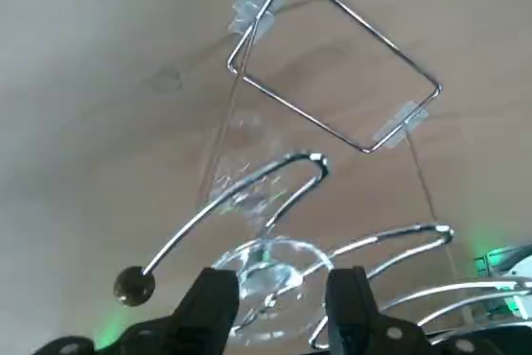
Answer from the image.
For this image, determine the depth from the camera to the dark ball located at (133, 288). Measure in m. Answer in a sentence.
In camera coordinates, the dark ball located at (133, 288) has a depth of 0.186m.
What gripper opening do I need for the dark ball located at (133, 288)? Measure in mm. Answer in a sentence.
The real-world width of the dark ball located at (133, 288) is close to 19mm.
